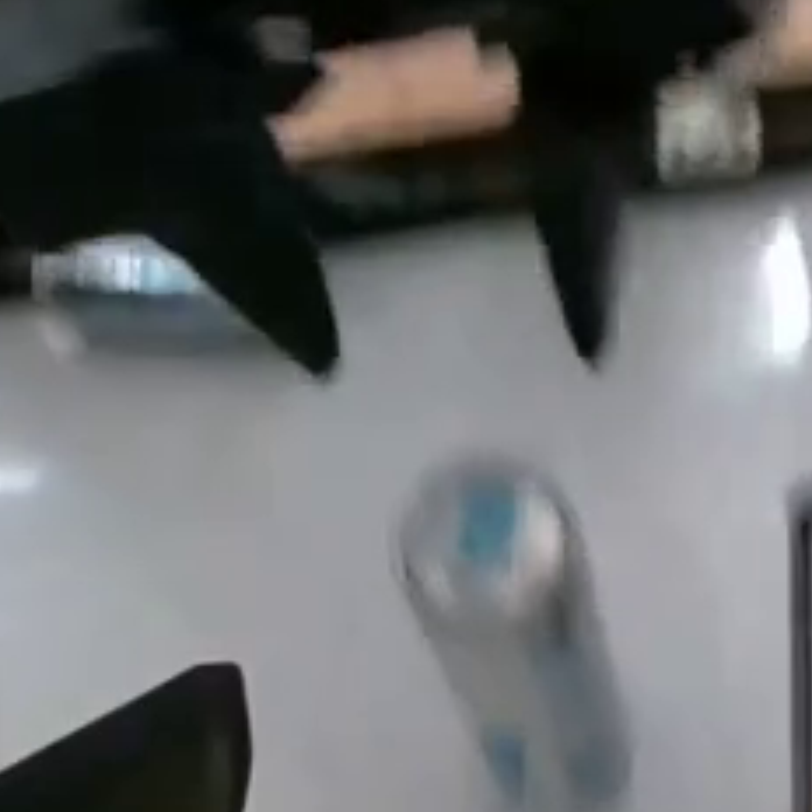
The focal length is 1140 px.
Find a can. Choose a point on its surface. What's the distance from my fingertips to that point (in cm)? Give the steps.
Where the fingertips would meet: at (637, 731), depth ≈ 10.9 cm
Can: at (491, 561), depth ≈ 30.0 cm
Ahead = object depth - fingertip depth = 30.0 - 10.9 = 19.1 cm
Right of the fingertips ≈ -2.0 cm
Down from the fingertips ≈ -1.2 cm
Distance = √(ahead² + right² + down²) = √(19.1² + (-2.0)² + (-1.2)²) = 19.2 cm
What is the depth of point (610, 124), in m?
0.201
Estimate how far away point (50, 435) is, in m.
0.566
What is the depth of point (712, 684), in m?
0.416
